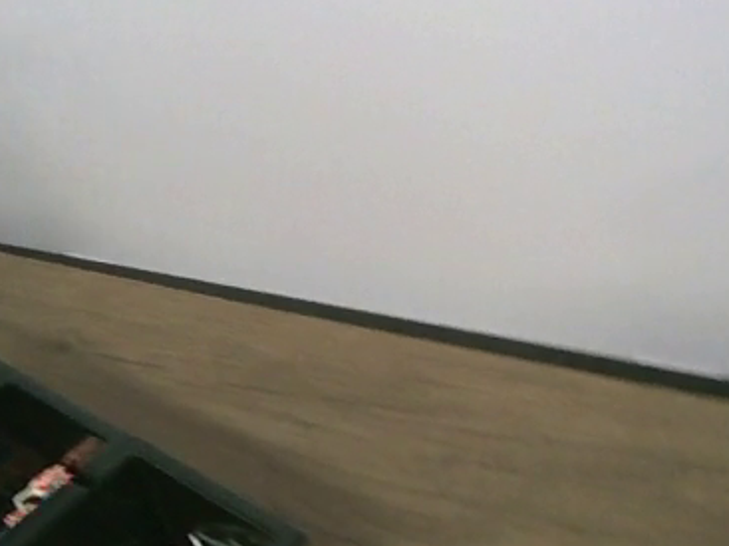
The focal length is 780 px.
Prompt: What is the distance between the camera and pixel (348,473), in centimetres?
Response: About 45.4 centimetres

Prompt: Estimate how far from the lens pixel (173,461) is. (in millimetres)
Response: About 372 millimetres

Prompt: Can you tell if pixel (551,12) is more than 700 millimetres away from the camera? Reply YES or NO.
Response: NO

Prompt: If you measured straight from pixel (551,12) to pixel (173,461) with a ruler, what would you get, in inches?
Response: About 11.6 inches

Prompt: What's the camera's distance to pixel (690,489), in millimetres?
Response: About 407 millimetres

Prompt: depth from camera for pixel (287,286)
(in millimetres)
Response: About 628 millimetres

